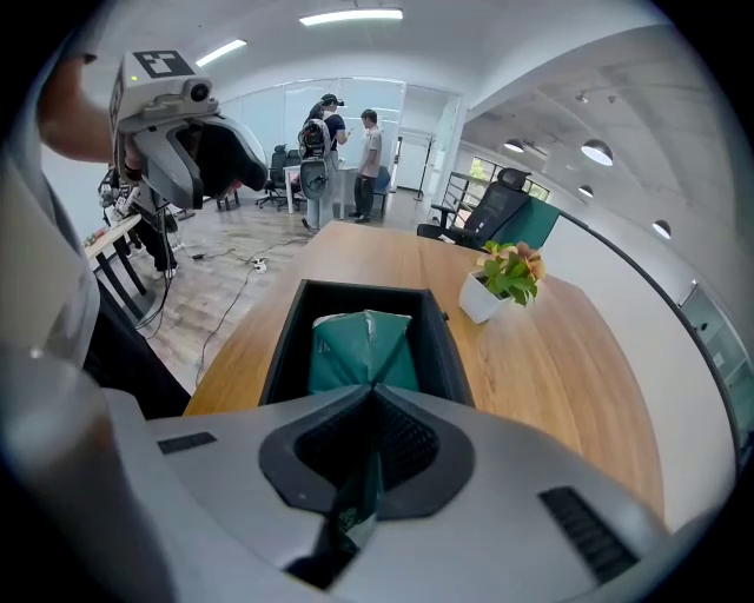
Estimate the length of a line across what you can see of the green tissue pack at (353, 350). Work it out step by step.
Physical size ≈ 7.6 cm
Edges: (311, 352), (409, 349)
Apparent size = sqrt((409 - 311)^2 + (352 - 349)^2) = 98 px
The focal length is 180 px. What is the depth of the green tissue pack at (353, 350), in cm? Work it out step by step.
Distance from the camera = focal length * physical size / apparent size = 180 * 7.6 / 98 = 14.0 cm
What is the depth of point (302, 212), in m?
2.747
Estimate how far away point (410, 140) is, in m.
3.727
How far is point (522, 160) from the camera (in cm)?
300.6
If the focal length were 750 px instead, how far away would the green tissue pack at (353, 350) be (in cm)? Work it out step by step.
Distance from the camera = focal length * physical size / apparent size = 750 * 7.6 / 98 = 58.2 cm
